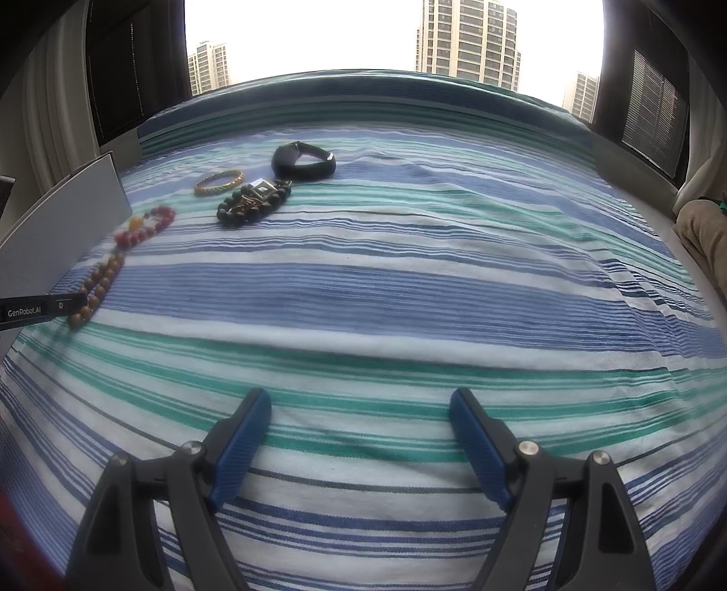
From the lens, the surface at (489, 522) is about 0.080m away.
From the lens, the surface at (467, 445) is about 0.089m away.
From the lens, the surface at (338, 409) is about 0.117m away.
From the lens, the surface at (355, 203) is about 0.238m away.
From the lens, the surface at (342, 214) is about 0.225m away.
